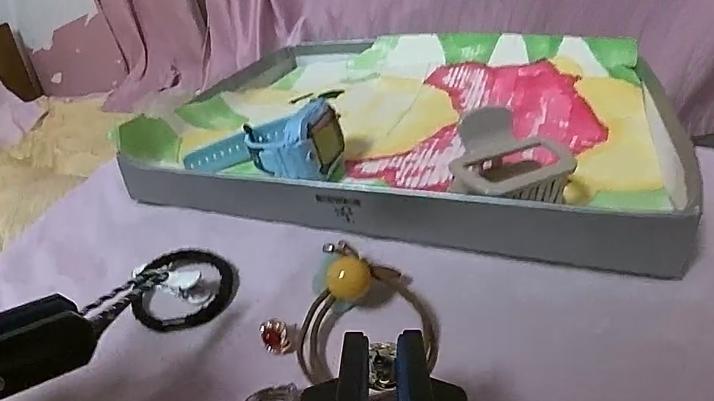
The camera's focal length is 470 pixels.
[request] If the photo is trimmed a little at a time from the bottom, which of the blue watch or the yellow bead at pixel 347,278 gets cut off first?
[reply] the yellow bead
[request] If this photo were mirrored side-to-side, on which side of centre would the grey tray at pixel 651,244 be: right or left?
[reply] left
[request] Rotate this image 180 degrees: would the blue watch then appear lower than the yellow bead at pixel 347,278?
[reply] yes
